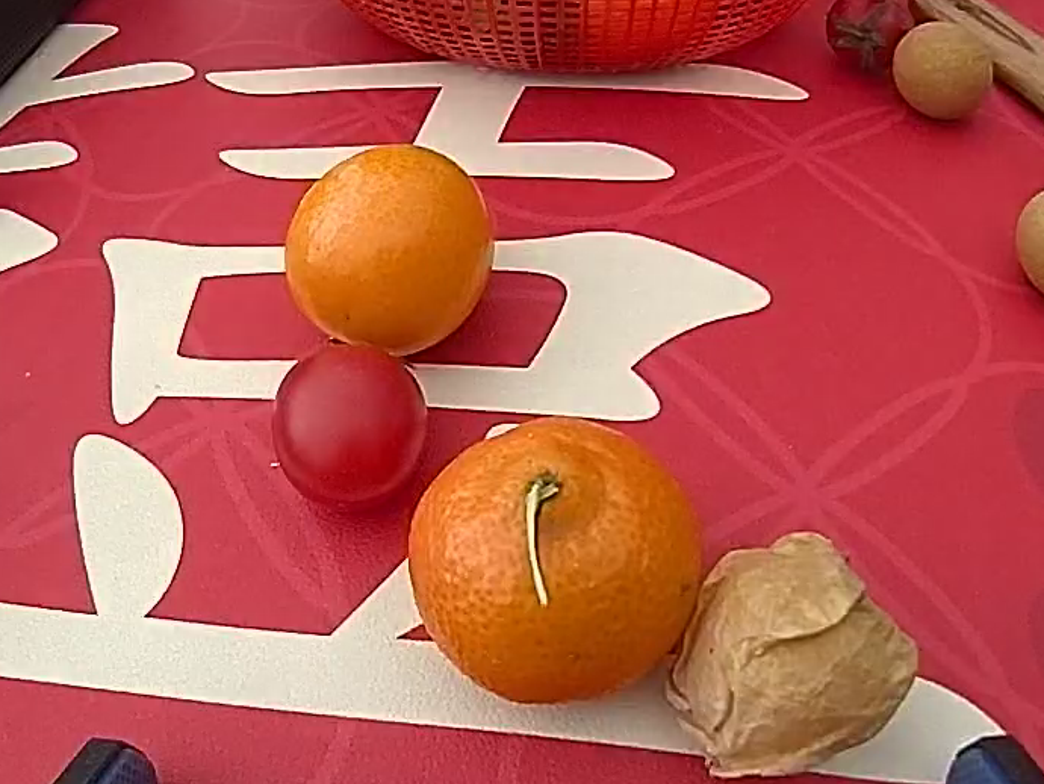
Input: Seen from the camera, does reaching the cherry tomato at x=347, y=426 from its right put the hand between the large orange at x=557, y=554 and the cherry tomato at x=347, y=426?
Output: yes
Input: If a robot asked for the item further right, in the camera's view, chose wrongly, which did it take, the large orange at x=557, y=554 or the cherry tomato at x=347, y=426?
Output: the cherry tomato
